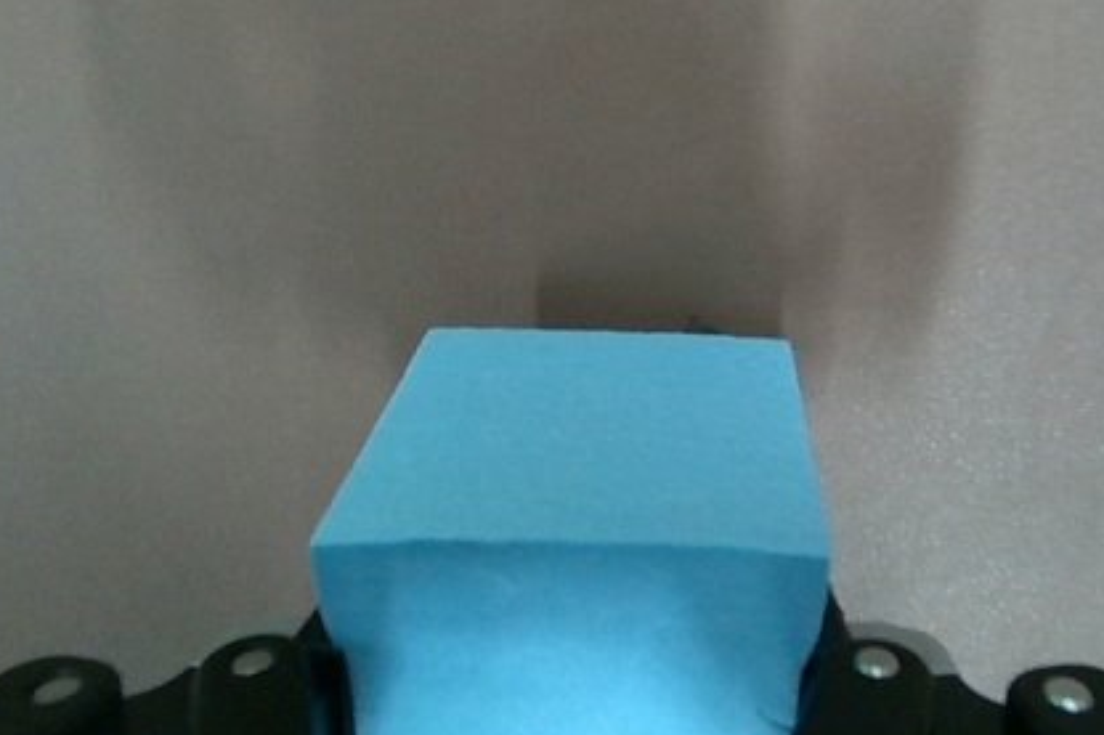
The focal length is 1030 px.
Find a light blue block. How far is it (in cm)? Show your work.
Position in the image: (571, 545)
Opposite edges: (319, 586), (826, 586)
Span in pixels = 826 - 319 = 507 px
True span ~ 5.8 cm
Distance from the camera = focal length * true span / span in pixels = 1030 * 5.8 / 507 = 11.8 cm
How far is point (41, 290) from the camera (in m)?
0.190
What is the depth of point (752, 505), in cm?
12.3
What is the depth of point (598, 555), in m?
0.116
